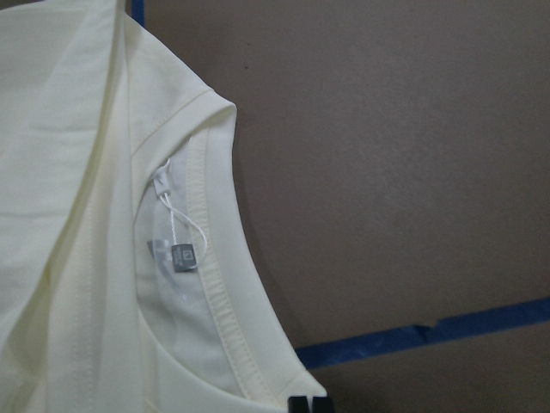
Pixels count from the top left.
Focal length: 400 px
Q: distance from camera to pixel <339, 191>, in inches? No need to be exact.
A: 8 in
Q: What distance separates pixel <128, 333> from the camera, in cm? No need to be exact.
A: 19 cm
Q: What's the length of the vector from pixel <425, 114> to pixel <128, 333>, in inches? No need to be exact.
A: 8 in
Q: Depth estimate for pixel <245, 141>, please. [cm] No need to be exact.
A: 24 cm
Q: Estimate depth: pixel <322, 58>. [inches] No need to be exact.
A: 10 in
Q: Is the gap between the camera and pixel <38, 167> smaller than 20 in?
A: yes
